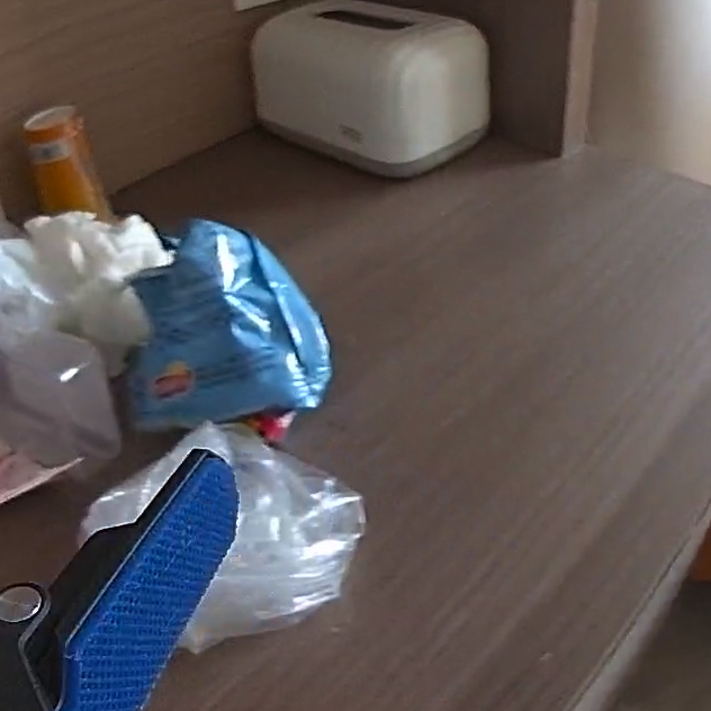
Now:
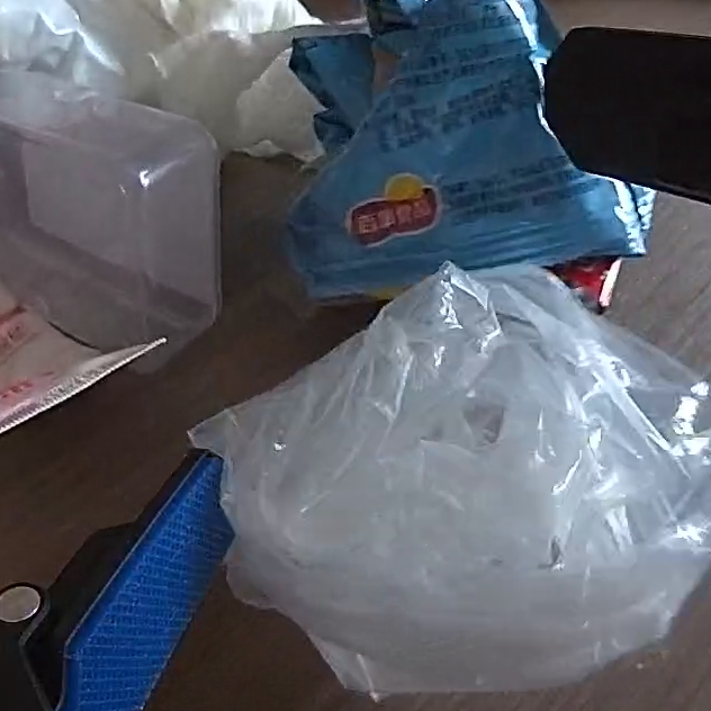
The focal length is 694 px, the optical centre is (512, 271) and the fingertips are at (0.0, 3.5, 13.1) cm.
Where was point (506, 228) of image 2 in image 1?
[224, 392]
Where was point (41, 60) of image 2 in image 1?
[9, 303]
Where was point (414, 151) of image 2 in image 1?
[175, 349]
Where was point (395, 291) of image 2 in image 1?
[190, 424]
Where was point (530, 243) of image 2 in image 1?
[236, 401]
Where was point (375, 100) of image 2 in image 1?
[156, 322]
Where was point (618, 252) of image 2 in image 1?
[287, 408]
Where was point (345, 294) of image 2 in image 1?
[164, 424]
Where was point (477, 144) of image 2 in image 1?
[205, 346]
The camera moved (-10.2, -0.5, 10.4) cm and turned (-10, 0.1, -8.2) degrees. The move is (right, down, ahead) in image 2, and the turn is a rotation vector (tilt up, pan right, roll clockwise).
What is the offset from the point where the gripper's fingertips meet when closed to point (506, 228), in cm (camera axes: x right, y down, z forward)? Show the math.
Match in image 1: (224, 392)
Lens distortion: too large to triangulate
Depth ≈ 14.7 cm
Right of the camera = (x - centre x) · depth / focal length = (506 - 512) · 14.7 / 694 = -0.1 cm
Down from the camera = (y - centre y) · depth / focal length = (228 - 271) · 14.7 / 694 = -0.9 cm
From the fingertips = (right, down, depth) - fingertips = (-0.1, -0.9, 14.7) - (0.0, 3.5, 13.1) = (-0.1, -4.4, 1.6) cm
Would closing now pinch that exact spot? no
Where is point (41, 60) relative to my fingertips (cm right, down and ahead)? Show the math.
Match in image 1: (9, 303)
Lens distortion: too large to triangulate
Depth ≈ 15.5 cm
Right of the camera ≈ -13.2 cm
Down from the camera ≈ -5.9 cm
From the fingertips = (right, down, depth) - fingertips = (-13.2, -5.9, 15.5) - (0.0, 3.5, 13.1) = (-13.2, -9.4, 2.4) cm
Would closing now pinch that exact spot? no
